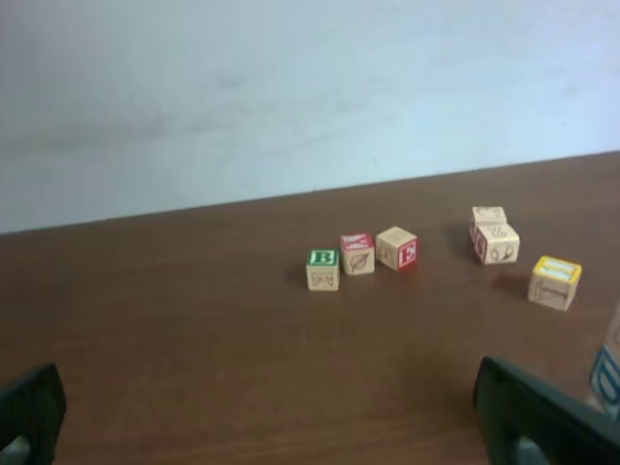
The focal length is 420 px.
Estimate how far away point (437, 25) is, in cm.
51.7
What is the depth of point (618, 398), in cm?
19.7
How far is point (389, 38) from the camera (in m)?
0.52
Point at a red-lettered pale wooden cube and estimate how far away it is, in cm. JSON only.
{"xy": [355, 244], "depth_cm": 42.8}
